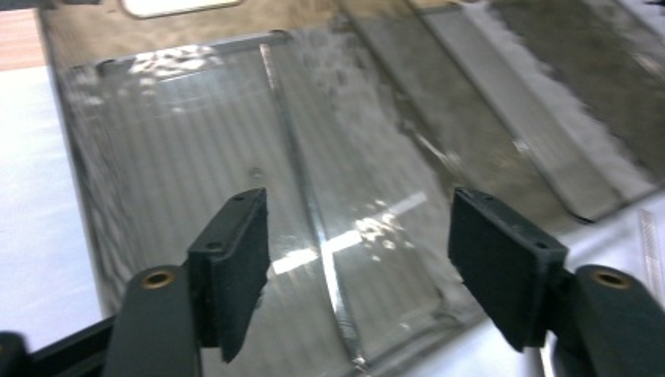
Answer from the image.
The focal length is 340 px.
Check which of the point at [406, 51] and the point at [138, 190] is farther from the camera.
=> The point at [406, 51]
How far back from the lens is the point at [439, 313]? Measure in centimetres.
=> About 20.3 cm
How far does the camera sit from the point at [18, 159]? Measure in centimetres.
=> About 20.0 cm
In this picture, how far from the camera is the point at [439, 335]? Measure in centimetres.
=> About 19.7 cm
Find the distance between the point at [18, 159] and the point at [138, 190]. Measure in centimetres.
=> About 7.3 cm
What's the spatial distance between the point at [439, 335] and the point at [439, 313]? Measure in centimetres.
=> About 1.2 cm
